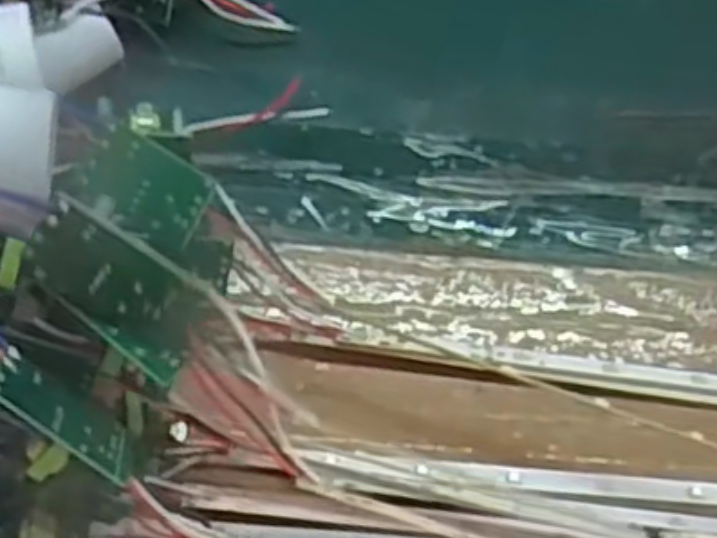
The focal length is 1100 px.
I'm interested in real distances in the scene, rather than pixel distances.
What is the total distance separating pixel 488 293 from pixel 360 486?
69 millimetres

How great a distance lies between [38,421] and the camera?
0.239 m

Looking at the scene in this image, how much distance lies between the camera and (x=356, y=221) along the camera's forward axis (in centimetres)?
33.1

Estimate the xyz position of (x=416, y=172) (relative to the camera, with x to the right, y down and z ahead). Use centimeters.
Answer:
(1.7, -2.9, 33.9)

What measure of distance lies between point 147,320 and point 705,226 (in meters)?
0.182

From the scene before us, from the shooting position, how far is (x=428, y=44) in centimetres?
35.5

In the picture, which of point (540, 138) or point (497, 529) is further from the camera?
point (540, 138)

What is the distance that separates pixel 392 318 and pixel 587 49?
4.60 inches

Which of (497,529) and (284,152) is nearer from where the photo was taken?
(497,529)

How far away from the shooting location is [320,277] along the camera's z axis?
31.3 centimetres

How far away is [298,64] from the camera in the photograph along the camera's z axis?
1.121 feet

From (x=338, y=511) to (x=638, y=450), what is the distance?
87 mm

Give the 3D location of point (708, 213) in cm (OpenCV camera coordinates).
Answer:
(10.6, -1.6, 34.5)

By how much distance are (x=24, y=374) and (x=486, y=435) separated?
133 mm

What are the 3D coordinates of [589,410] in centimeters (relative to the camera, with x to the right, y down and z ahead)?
(6.5, 4.0, 31.6)

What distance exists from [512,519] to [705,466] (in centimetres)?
5.8

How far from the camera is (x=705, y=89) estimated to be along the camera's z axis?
1.182 ft

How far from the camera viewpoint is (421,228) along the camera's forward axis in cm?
33.3

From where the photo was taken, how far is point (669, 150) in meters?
0.351

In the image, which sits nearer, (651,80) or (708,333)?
(708,333)

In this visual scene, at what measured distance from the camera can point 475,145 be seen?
1.130 feet
